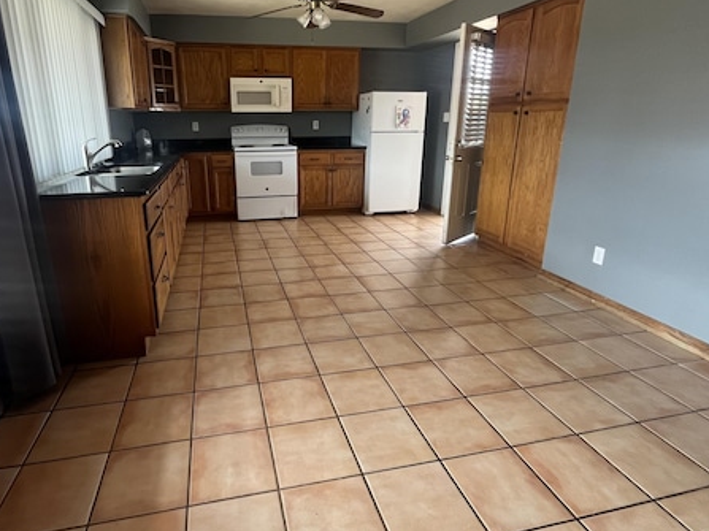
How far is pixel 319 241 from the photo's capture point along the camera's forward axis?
14.2ft

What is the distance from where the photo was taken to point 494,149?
397 cm

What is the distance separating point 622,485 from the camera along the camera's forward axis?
166 cm

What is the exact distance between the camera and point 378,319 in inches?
109

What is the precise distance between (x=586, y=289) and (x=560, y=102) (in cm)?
136

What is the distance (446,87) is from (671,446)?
4723 mm

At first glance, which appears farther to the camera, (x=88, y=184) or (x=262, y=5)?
(x=262, y=5)

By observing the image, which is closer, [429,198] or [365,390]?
[365,390]

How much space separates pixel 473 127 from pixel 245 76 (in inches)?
108

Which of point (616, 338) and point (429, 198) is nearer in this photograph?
point (616, 338)

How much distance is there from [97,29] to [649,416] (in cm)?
445

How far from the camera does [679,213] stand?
101 inches

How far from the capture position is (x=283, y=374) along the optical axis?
2129mm

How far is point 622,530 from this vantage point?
1.49m

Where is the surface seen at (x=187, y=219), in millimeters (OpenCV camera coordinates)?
(-2060, -571, 4927)

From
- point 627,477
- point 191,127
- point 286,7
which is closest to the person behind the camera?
point 627,477

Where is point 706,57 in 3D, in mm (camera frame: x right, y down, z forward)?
(1788, -1081, 2328)

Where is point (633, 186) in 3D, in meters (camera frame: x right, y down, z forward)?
(1.69, -0.50, 2.79)

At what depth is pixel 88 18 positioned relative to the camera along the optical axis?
297 cm

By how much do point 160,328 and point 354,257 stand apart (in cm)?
190

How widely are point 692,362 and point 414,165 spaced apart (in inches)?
141

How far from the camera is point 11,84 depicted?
1543 mm

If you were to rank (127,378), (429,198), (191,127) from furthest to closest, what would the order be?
(429,198) → (191,127) → (127,378)
